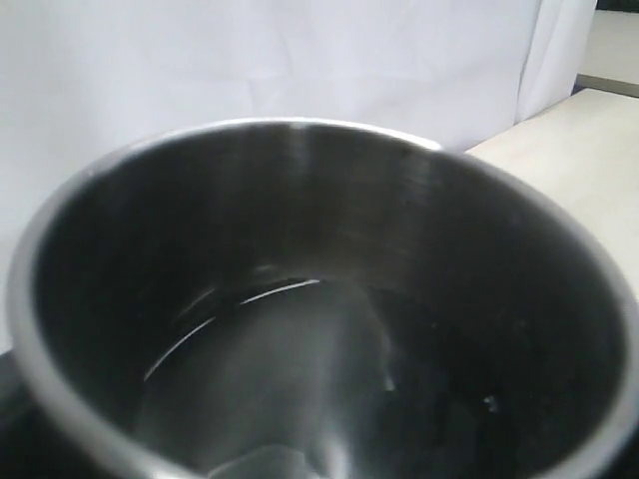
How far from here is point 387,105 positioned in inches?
22.22

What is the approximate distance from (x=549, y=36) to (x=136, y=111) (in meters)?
0.651

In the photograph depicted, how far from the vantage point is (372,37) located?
0.511 meters

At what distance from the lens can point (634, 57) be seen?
1084 millimetres

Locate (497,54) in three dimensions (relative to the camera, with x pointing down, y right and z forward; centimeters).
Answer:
(-22.7, 25.0, 68.8)

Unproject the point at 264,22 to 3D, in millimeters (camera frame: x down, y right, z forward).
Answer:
(-164, -45, 416)

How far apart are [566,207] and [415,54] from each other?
0.246 meters

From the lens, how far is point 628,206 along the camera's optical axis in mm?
560

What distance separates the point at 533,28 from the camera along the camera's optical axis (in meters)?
0.727

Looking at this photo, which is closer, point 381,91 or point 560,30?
point 381,91

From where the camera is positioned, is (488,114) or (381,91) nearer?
(381,91)

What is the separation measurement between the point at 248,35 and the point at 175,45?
0.066m

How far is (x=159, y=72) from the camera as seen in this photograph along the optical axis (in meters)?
0.370

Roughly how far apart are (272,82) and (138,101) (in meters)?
0.124

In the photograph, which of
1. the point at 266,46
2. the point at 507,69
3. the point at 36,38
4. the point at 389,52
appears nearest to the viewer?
the point at 36,38

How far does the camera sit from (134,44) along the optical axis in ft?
1.152

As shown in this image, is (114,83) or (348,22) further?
(348,22)

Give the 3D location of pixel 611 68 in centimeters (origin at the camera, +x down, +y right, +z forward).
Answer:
(-30.9, 61.0, 103.1)

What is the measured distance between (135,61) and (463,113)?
1.536 feet

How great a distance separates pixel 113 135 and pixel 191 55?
0.281ft

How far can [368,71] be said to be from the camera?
20.60 inches

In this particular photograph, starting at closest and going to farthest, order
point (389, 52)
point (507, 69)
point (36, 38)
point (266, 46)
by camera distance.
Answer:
point (36, 38) → point (266, 46) → point (389, 52) → point (507, 69)

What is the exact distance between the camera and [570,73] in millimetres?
841
